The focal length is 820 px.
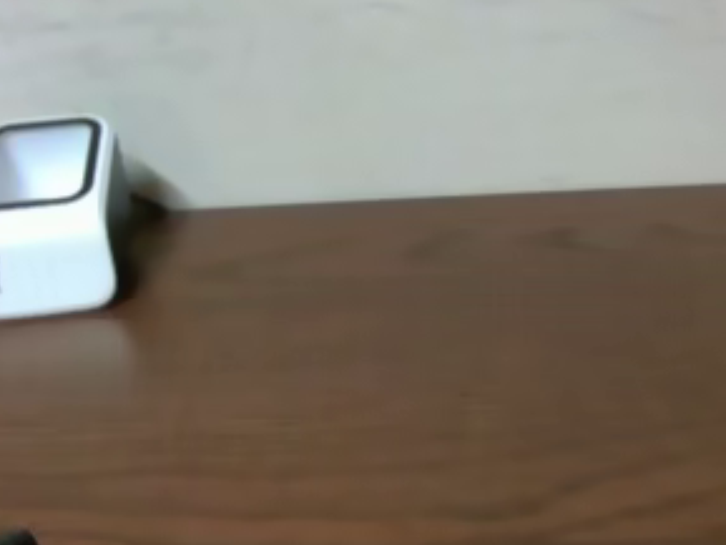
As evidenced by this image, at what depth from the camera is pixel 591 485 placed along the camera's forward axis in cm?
33.2

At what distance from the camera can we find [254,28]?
56.1cm

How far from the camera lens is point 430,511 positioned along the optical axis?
33.1cm

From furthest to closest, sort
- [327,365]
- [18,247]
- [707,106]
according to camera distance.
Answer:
1. [707,106]
2. [18,247]
3. [327,365]

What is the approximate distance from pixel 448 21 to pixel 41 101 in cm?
28.7

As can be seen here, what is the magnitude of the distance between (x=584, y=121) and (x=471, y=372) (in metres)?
0.249

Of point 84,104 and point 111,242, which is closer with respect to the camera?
point 111,242

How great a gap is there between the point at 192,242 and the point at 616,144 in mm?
312

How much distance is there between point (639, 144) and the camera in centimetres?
57.9

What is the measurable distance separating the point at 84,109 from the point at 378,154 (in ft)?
0.677

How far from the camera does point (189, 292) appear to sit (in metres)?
0.525

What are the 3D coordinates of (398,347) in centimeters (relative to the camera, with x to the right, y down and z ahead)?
(2.0, 4.1, 44.2)

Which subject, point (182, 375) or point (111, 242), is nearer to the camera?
point (182, 375)

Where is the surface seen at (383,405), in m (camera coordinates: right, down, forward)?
(0.011, 0.065, 0.398)

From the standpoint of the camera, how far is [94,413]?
420mm

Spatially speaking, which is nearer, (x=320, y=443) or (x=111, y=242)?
(x=320, y=443)

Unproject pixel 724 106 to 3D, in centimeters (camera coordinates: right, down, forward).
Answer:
(25.8, -11.9, 56.2)

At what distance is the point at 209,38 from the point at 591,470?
15.22 inches

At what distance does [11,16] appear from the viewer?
0.569 m

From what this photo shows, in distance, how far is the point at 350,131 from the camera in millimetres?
591

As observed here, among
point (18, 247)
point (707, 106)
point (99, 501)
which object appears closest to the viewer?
point (99, 501)

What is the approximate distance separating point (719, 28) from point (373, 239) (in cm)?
27.7

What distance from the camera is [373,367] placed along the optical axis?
0.428 metres
